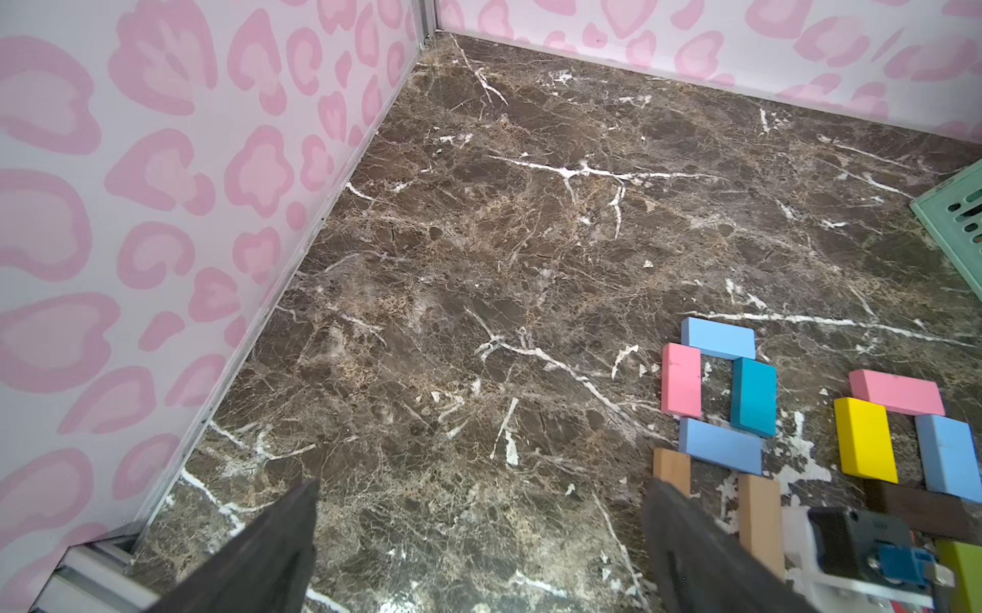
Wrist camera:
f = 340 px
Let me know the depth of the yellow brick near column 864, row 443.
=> That's 0.29 meters.
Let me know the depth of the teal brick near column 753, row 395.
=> That's 0.31 meters.
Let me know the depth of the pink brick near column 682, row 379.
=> That's 0.31 meters.
